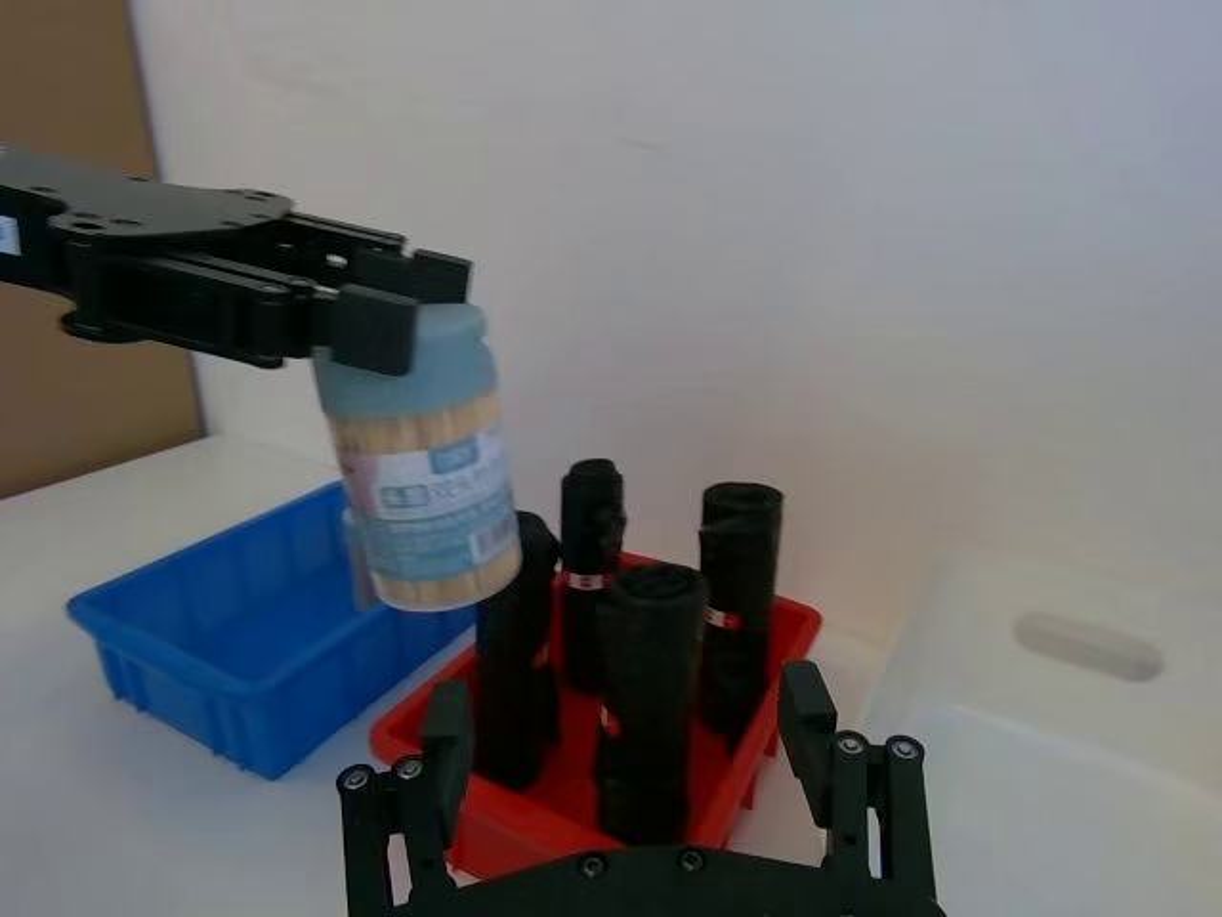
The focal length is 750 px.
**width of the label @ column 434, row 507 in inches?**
1.7

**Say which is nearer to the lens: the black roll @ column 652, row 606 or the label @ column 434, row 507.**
label

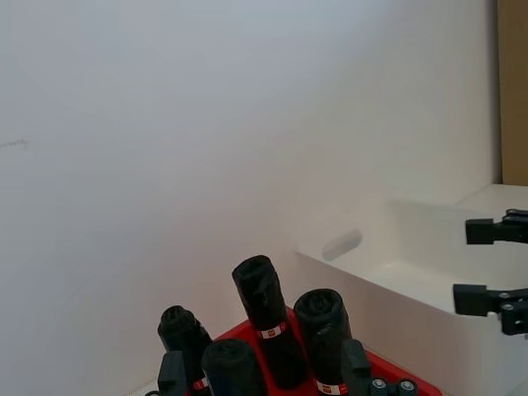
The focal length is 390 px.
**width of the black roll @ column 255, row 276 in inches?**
1.5

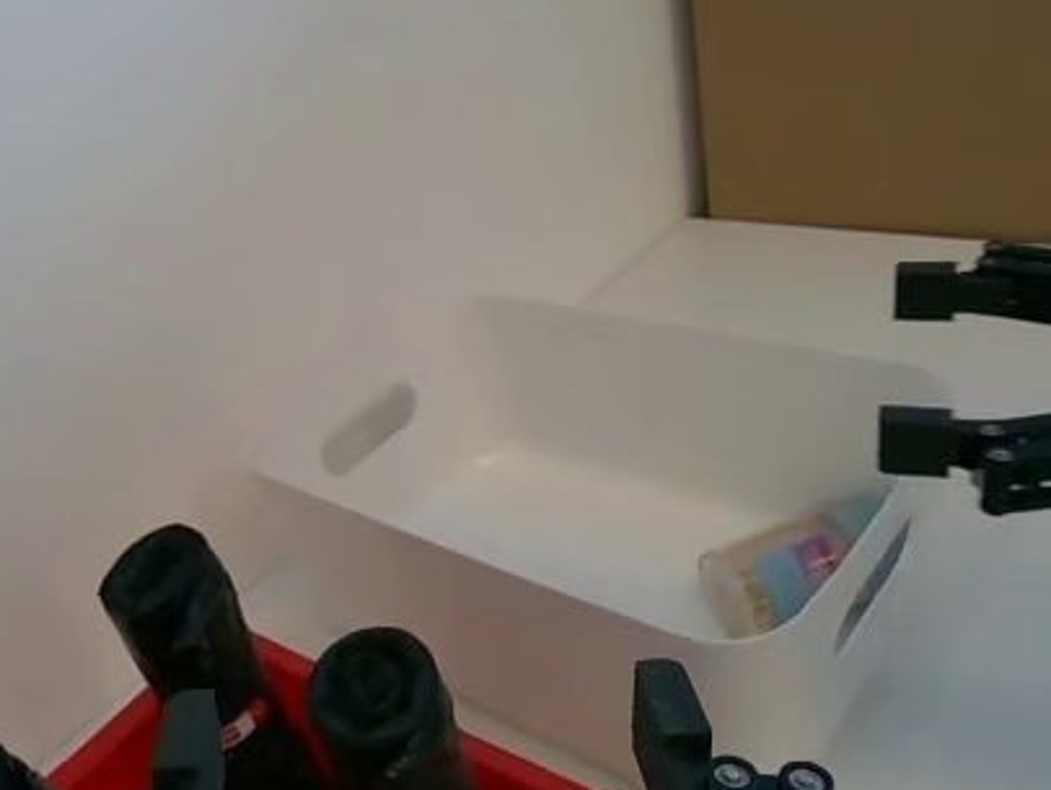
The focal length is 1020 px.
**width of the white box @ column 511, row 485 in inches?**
10.9

